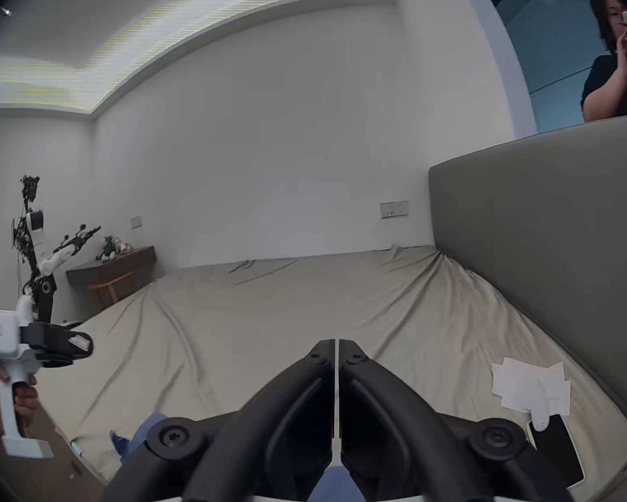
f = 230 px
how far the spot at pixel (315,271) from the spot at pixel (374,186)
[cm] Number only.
65.6

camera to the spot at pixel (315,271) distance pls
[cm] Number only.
123.1

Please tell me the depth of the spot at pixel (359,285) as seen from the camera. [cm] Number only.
95.9

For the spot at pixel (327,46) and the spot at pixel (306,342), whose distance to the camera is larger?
spot at pixel (327,46)

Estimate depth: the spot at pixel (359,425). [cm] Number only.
7.1

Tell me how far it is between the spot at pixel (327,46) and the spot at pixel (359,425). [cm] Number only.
184.5

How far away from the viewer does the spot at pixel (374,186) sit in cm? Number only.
138.6

